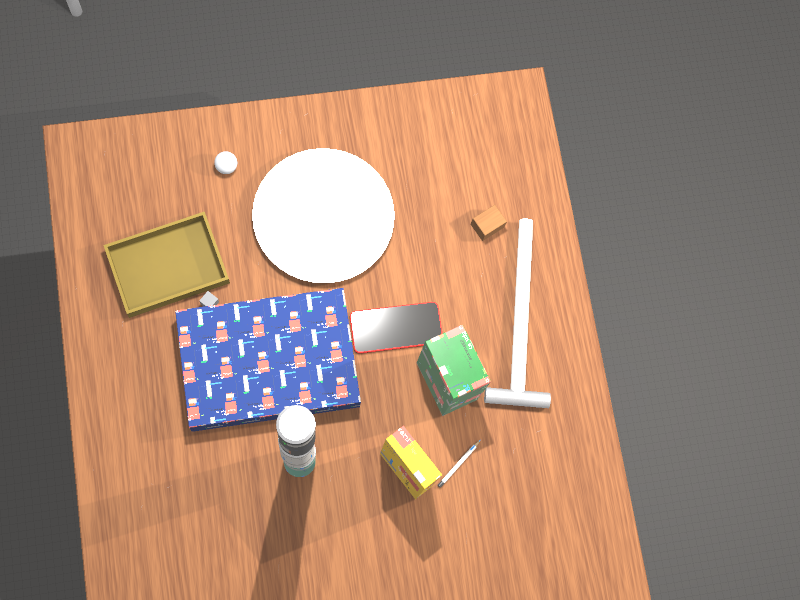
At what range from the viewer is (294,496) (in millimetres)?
2008

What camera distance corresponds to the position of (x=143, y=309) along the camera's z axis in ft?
6.723

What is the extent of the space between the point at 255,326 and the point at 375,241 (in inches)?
10.37

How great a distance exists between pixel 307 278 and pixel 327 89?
1052 millimetres

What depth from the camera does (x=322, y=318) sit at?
2.037 meters

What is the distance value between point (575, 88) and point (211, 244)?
4.293 feet

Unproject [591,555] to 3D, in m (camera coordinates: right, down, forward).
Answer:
(0.319, 0.426, 2.018)

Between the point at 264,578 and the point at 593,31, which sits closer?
the point at 264,578

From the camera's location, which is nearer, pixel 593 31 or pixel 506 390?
pixel 506 390

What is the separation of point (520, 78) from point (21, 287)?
4.332 feet

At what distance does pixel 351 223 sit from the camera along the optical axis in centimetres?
213.1

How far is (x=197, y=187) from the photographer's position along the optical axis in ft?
6.997

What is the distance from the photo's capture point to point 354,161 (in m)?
2.148

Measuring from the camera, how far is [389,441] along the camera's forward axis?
1868 millimetres

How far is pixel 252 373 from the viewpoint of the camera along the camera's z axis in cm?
200.5

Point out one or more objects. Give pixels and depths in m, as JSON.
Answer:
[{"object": "ball", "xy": [225, 162], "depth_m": 2.107}, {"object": "tray", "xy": [166, 264], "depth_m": 2.090}]

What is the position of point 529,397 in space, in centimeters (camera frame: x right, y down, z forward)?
(21.9, 16.5, 205.2)

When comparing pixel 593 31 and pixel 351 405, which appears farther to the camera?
pixel 593 31
